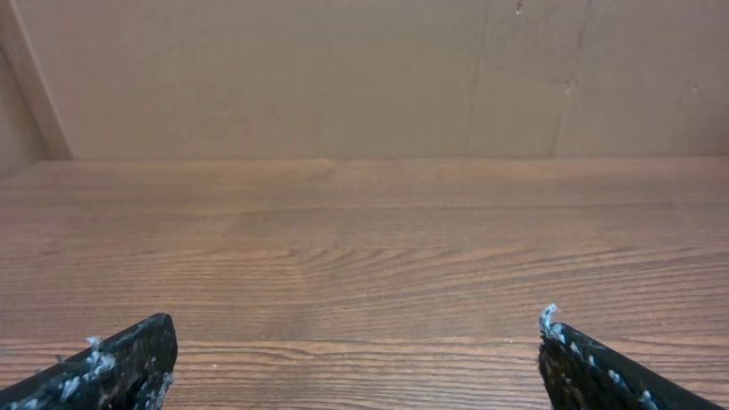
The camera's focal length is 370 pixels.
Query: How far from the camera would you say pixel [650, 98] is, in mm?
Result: The camera is 575 mm from pixel [650, 98].
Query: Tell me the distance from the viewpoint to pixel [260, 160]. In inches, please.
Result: 24.3 in.
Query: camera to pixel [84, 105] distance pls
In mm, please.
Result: 588 mm.
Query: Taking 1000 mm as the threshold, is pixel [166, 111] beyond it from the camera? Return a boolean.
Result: False
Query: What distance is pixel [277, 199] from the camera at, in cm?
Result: 50.0 cm.
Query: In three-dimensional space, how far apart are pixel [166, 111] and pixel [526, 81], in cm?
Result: About 56.8 cm, straight-line.
